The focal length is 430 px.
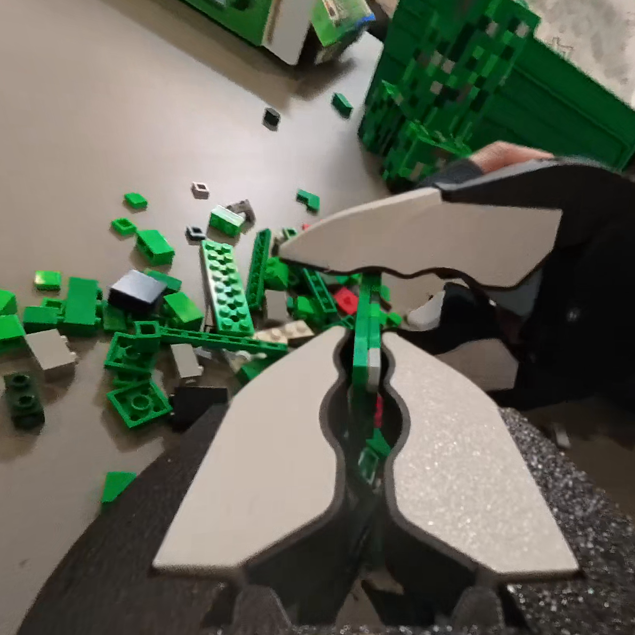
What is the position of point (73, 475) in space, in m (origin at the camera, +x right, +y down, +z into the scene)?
(-0.076, 0.052, 0.143)

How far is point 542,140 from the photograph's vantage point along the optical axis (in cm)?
46.3

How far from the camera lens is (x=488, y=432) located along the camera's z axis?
8.2 centimetres

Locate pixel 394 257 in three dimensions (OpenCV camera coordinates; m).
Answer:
(0.027, -0.018, 0.140)

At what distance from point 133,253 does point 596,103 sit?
0.462 metres

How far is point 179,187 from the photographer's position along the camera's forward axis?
10.54 inches

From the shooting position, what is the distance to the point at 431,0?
41.8cm

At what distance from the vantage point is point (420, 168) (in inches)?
14.23

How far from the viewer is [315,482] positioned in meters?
0.074

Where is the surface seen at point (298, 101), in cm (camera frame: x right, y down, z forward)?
(-1.0, -19.3, 42.4)

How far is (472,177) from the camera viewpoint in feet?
0.497

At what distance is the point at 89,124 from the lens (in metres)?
0.275

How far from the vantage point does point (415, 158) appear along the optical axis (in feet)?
1.165
